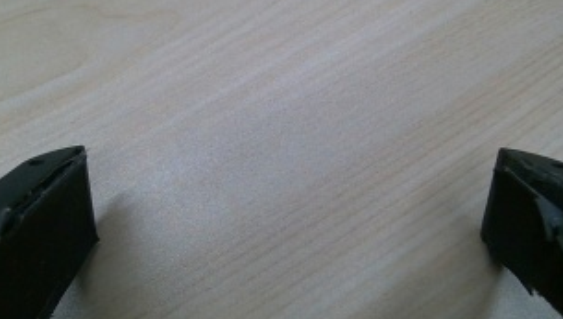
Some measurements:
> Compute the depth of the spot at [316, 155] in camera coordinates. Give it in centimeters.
11.9 centimeters
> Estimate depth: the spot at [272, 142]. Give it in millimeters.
119 millimeters
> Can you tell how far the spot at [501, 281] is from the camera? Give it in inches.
3.9 inches
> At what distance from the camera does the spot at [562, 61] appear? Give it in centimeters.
13.6 centimeters
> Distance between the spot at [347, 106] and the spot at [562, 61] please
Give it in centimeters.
7.4 centimeters
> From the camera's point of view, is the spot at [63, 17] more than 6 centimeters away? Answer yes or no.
yes
